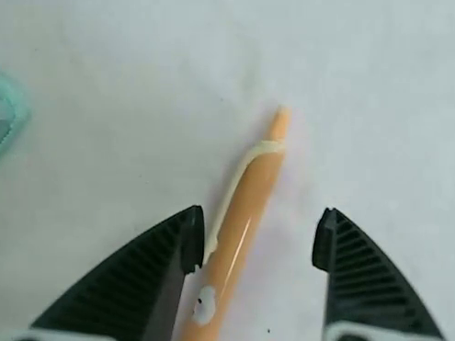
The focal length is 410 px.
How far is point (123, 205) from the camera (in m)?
0.181
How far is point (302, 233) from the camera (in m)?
0.186
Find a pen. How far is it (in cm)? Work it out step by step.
Pixel: (233, 229)
Endpoints: (210, 233), (249, 247)
Size in the image = sqrt((249 - 210)^2 + (247 - 233)^2) = 41 px
True size ≈ 1.7 cm
Distance from the camera = focal length * true size / size in the image = 410 * 1.7 / 41 = 17.0 cm
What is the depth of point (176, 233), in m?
0.118
